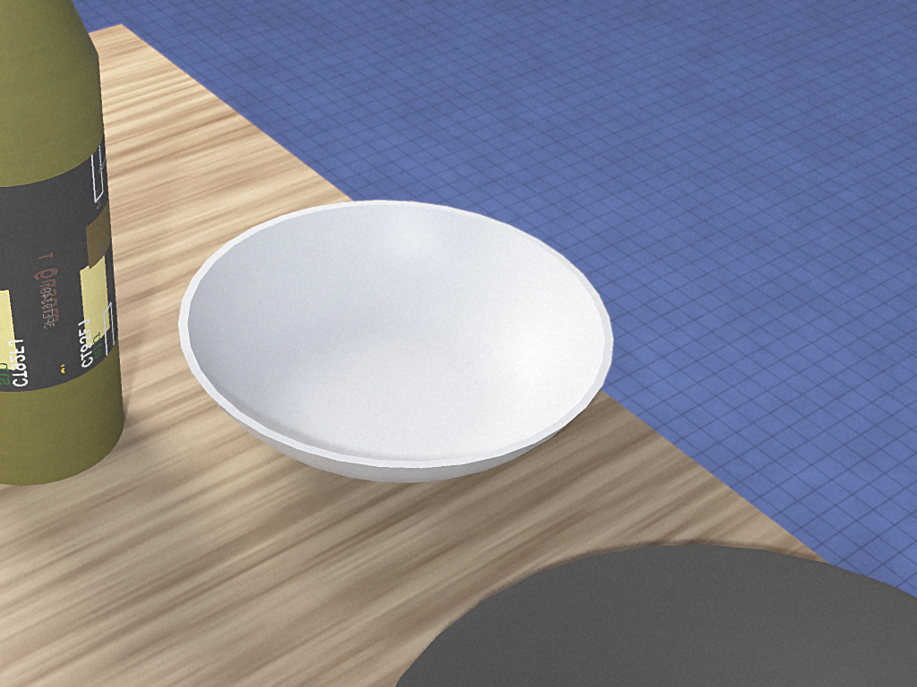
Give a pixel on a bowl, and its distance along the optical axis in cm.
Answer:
[395, 339], 58.7 cm

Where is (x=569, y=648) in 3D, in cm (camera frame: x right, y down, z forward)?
(3.2, 8.9, 46.5)

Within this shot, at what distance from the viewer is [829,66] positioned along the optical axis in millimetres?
2510

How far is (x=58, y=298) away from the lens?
0.478 meters

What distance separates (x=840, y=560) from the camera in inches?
65.05

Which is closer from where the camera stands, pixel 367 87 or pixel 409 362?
pixel 409 362

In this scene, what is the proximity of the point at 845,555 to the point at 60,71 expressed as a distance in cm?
135.5

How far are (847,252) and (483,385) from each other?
5.310ft

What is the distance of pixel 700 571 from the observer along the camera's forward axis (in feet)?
1.591

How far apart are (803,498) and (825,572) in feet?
4.158

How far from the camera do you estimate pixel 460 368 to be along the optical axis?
0.576 metres

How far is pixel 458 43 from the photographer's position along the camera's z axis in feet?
8.120

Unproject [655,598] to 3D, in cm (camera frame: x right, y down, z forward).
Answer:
(5.9, 7.7, 47.9)

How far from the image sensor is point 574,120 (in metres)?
2.317

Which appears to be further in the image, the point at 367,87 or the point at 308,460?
the point at 367,87

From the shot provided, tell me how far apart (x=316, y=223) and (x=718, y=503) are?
0.180 m

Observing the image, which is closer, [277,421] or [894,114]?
[277,421]

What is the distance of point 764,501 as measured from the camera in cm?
171.4
